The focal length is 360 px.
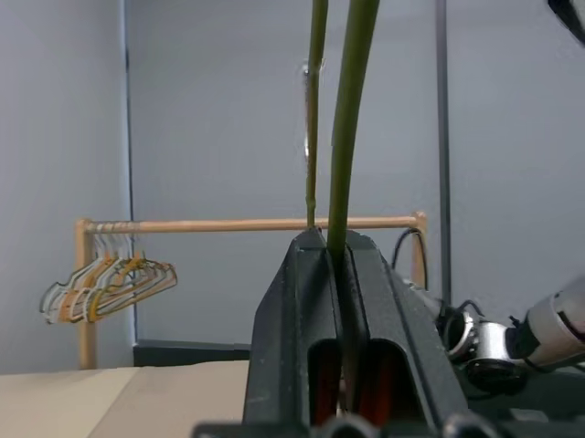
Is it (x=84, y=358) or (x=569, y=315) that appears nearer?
(x=569, y=315)

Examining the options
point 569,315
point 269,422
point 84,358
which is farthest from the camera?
point 84,358

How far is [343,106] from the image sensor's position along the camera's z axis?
64mm

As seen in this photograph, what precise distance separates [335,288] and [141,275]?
892 millimetres

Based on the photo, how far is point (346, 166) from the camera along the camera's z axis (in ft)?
0.242

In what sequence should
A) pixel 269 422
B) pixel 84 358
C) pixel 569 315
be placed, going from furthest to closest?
pixel 84 358 > pixel 569 315 > pixel 269 422

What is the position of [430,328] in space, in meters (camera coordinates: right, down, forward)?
(0.026, 0.020, 0.067)

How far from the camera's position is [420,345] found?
6.3 cm

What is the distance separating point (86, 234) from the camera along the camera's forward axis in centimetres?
80.6

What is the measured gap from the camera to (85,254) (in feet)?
2.621

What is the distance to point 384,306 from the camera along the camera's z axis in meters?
0.067

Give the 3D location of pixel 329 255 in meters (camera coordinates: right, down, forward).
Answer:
(0.008, 0.007, 0.079)

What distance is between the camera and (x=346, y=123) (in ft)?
0.217

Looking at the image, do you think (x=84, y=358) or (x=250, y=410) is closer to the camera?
(x=250, y=410)

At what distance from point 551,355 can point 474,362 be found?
7.3cm

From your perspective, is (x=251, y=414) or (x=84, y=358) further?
(x=84, y=358)

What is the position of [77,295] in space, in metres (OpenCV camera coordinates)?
(-0.414, 0.143, 0.696)

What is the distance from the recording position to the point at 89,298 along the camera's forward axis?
0.692 meters

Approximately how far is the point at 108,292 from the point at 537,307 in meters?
0.724

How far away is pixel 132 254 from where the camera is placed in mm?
834

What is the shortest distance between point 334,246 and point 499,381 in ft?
1.355

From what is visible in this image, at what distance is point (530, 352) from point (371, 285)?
0.407 metres
